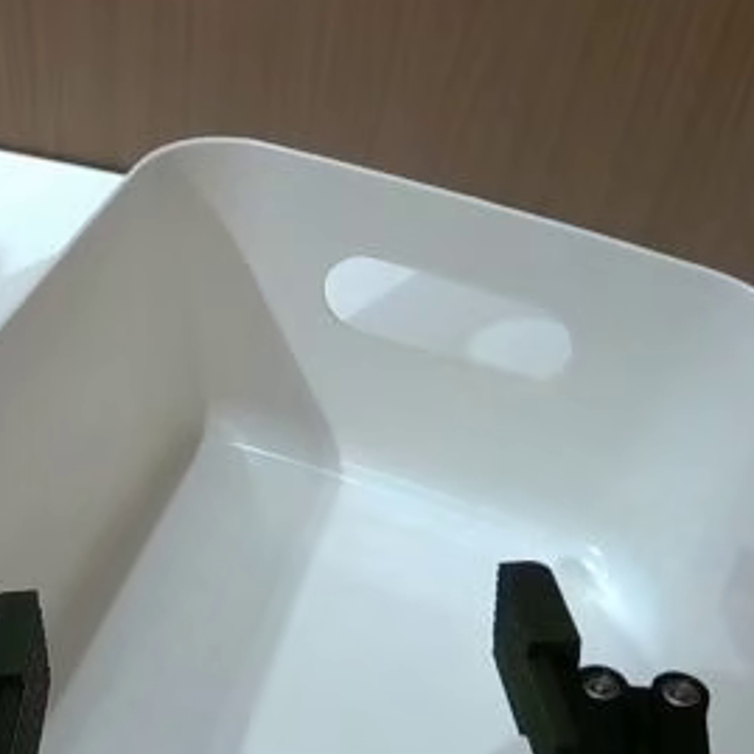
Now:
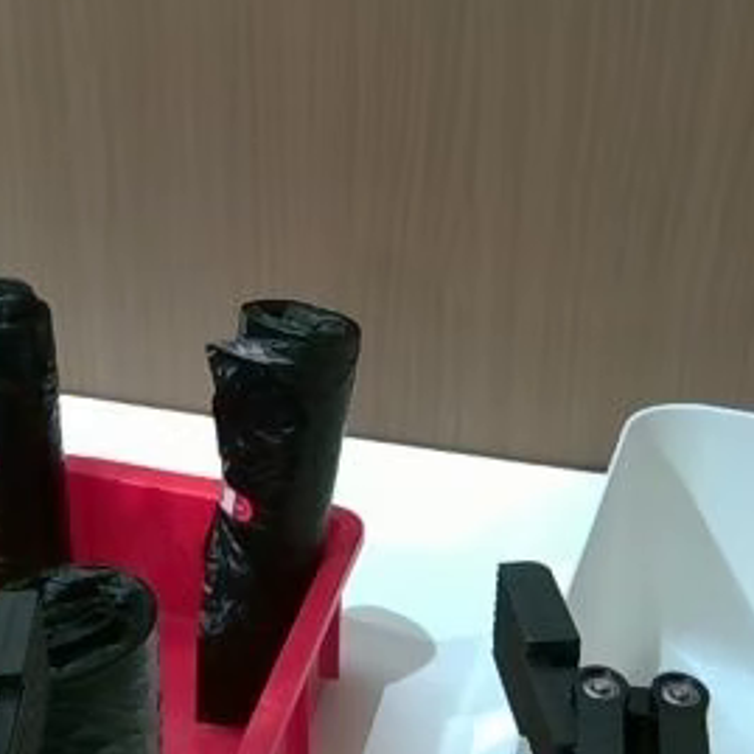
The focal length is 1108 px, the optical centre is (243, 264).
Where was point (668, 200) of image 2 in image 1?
out of view
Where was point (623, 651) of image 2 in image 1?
[147, 432]
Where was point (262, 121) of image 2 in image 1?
out of view
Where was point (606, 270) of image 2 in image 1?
out of view
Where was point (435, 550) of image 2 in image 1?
out of view
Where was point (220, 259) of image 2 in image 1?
out of view
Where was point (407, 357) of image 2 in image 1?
out of view
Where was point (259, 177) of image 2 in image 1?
out of view
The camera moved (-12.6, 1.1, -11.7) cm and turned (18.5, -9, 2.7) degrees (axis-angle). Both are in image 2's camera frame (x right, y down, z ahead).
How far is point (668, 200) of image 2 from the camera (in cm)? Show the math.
Match in image 1: out of view, so can't triangulate
Estimated depth ≈ 54.9 cm
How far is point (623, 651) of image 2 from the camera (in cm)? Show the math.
Match in image 1: (147, 432)
Lens distortion: small
Without the rotation = (147, 432) rotated by (-18.5, 9, -2.7) degrees = (340, 833)
Disparity in x = 340 - 623 = -283 px
Pixels from centre = 340 - 243 = 97 px
Depth = (focal length · move right - pixels from centre · move ahead) / disparity = (1108 · (-12.6) - 97 · (-11.7)) / (-283) = (-13960.8 - (-1134.9)) / (-283) = -12825.9 / (-283) = 45.3 cm
